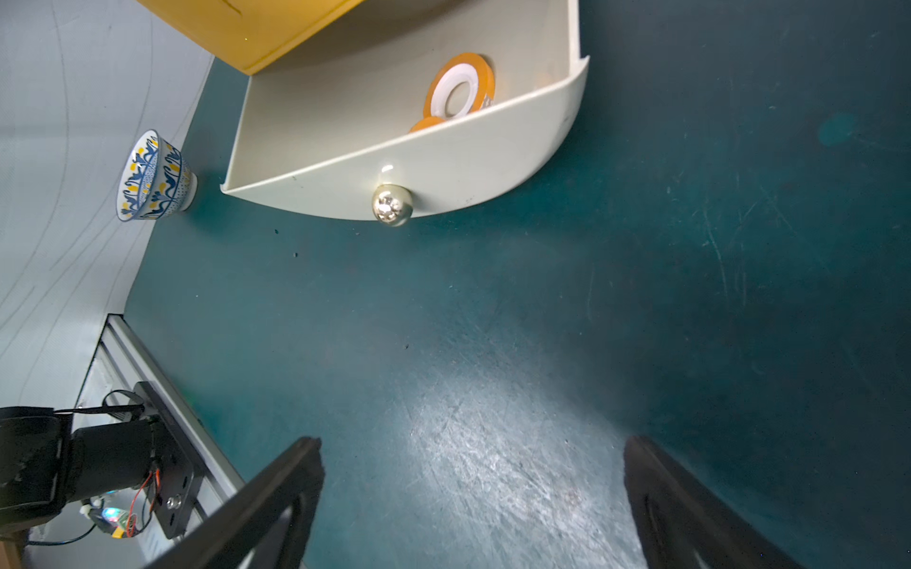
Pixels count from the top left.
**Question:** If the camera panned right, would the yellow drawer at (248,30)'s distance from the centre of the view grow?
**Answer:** yes

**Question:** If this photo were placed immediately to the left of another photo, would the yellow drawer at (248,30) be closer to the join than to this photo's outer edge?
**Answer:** no

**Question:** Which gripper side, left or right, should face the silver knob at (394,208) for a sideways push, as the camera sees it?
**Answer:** left

